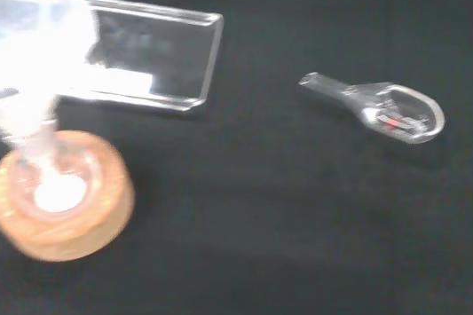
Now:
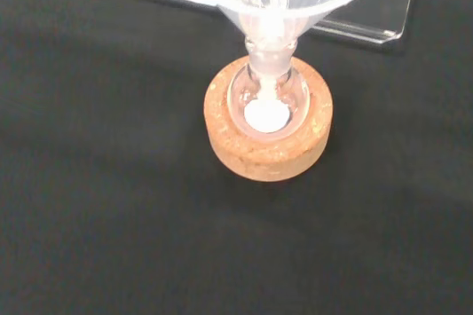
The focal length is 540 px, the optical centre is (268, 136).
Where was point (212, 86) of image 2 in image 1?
[0, 171]
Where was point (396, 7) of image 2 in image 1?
[200, 75]
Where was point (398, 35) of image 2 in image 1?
[201, 102]
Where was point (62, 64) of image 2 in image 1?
out of view
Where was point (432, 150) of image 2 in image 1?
[232, 208]
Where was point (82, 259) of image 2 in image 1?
out of view
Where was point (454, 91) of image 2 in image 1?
[253, 149]
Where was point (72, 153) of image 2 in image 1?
out of view
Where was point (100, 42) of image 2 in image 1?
out of view
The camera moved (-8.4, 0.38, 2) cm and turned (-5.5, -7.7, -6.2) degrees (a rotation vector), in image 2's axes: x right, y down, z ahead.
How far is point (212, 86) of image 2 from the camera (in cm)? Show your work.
Match in image 1: (0, 171)
Lens distortion: small
Corrected for the turn = (0, 171) rotated by (5.5, 7.7, 6.2) degrees = (86, 95)
Shift in x = 86 - 212 = -126 px
Pixels from centre = 86 - 268 = -182 px
Depth = (focal length * move right - pixels from centre * move ahead) / shift = (540 * (-8.4) - (-182) * 2) / (-126) = (-4536 - (-364)) / (-126) = -4172 / (-126) = 33.1 cm
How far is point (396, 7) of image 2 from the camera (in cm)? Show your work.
Match in image 1: (200, 75)
Lens distortion: small
Corrected for the turn = (200, 75) rotated by (5.5, 7.7, 6.2) degrees = (282, 19)
Shift in x = 282 - 396 = -114 px
Pixels from centre = 282 - 268 = 14 px
Depth = (focal length * move right - pixels from centre * move ahead) / shift = (540 * (-8.4) - 14 * 2) / (-114) = (-4536 - 28) / (-114) = -4564 / (-114) = 40.0 cm
